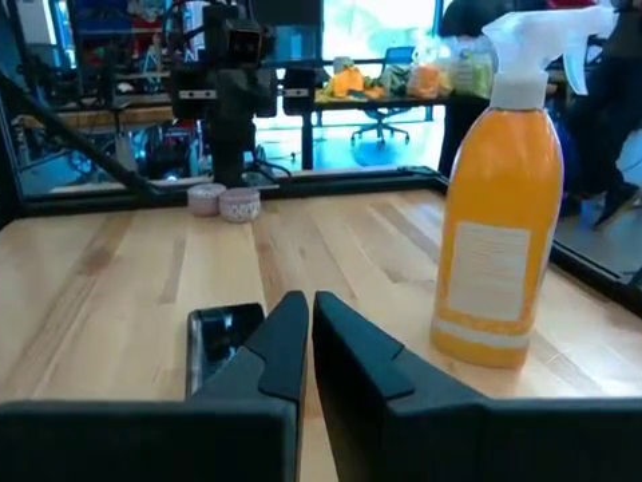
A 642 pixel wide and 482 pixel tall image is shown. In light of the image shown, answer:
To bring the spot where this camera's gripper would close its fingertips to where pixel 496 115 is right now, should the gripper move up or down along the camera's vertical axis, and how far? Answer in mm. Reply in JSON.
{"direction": "up", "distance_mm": 107}

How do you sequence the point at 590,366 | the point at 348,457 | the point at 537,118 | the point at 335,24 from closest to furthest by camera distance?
the point at 348,457 → the point at 537,118 → the point at 590,366 → the point at 335,24

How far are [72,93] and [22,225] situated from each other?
6.654ft

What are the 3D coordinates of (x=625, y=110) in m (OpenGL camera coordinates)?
(1.764, 0.760, -2.687)

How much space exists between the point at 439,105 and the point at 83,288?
2202mm

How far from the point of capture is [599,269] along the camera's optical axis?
1.579 ft

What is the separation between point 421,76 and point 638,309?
82.11 inches

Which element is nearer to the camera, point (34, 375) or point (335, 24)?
point (34, 375)

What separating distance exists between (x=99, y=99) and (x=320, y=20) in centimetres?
186.4

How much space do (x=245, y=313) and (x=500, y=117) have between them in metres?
0.272

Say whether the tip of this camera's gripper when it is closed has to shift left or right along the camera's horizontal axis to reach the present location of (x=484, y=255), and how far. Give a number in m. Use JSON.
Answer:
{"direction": "right", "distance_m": 0.119}

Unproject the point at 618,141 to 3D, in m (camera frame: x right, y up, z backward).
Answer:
(1.784, 0.600, -2.774)

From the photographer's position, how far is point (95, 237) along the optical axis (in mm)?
600

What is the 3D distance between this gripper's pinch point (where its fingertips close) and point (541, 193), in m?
0.251

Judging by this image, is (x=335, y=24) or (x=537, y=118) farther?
(x=335, y=24)

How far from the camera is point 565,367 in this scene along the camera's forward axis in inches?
14.17

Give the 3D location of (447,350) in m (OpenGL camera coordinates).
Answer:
(0.104, -0.091, -0.373)

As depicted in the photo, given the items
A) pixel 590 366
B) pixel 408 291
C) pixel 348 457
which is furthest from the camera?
pixel 408 291

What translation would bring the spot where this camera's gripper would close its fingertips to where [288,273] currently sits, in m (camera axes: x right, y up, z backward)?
(-0.039, -0.019, -0.395)

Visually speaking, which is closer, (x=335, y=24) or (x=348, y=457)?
(x=348, y=457)

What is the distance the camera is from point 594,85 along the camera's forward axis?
272.5cm

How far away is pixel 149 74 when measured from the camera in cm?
246.3

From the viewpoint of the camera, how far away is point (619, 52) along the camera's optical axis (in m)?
2.572

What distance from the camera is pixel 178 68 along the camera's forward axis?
50.7 cm

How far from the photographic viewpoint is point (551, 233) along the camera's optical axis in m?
0.327

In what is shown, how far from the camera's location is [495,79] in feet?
1.052

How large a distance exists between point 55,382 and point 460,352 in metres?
0.328
